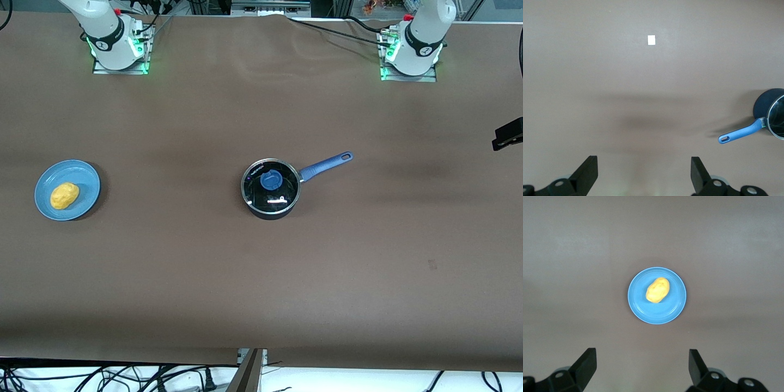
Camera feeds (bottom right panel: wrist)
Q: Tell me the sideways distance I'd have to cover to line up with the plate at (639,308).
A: My estimate is 4.0 centimetres to the left.
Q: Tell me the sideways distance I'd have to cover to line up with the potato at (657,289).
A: My estimate is 2.5 centimetres to the right.
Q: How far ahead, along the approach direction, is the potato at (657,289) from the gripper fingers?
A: About 35.2 centimetres along the axis.
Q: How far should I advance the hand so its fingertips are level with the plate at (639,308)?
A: 40.2 centimetres or so.
